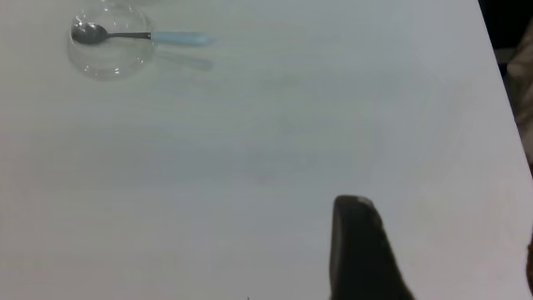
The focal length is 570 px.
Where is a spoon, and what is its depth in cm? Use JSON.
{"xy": [88, 33], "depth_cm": 56.8}
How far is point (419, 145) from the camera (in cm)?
51.1
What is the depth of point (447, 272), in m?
0.451
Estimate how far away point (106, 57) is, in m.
0.557
